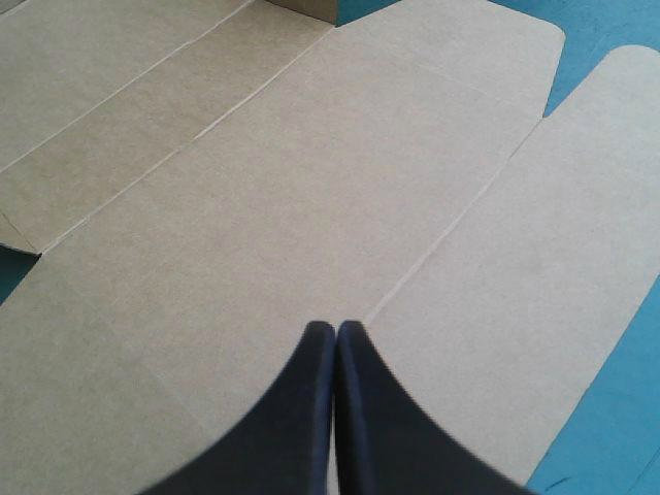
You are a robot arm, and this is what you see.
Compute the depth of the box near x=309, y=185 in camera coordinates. 13.0 inches
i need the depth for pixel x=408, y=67 15.2 inches
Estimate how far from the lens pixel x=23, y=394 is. 10.5 inches
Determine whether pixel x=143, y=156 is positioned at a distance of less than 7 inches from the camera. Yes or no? no
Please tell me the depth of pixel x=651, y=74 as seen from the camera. 14.0 inches
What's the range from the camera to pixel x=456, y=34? 15.8 inches
